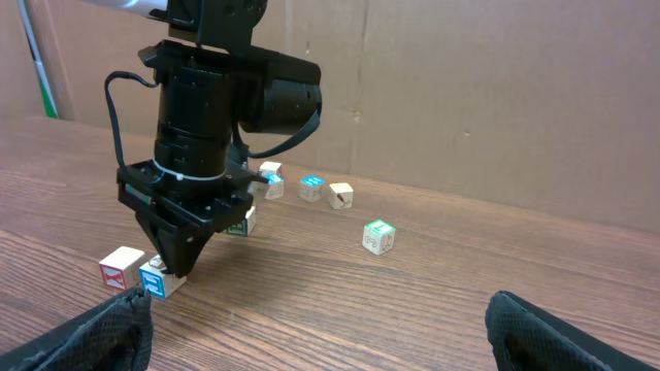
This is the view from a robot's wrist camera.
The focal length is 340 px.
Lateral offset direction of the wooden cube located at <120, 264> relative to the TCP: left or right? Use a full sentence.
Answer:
The side of the gripper that the wooden cube located at <120, 264> is on is the left.
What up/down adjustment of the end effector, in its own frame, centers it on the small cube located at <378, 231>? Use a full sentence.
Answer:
The up/down move of the end effector in its own frame that lines it up with the small cube located at <378, 231> is 156 mm down.
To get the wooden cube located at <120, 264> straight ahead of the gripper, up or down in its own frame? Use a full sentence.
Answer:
To aim directly at the wooden cube located at <120, 264>, the end effector must shift, in its own frame, down.
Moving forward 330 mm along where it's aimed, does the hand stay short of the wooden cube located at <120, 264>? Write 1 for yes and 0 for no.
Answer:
0
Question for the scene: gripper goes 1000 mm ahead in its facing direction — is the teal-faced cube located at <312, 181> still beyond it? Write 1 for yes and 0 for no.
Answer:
0
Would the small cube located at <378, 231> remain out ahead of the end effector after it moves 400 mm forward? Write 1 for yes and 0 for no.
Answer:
0
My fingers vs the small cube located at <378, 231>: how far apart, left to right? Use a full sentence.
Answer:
The sideways correction needed to align the end effector with the small cube located at <378, 231> is 63 mm right.
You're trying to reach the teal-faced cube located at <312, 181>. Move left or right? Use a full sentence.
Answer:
The side of the gripper that the teal-faced cube located at <312, 181> is on is the left.
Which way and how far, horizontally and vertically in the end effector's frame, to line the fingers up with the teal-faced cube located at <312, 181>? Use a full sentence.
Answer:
The in-plane displacement from the gripper axis to the teal-faced cube located at <312, 181> amounts to 25 mm left and 148 mm down.
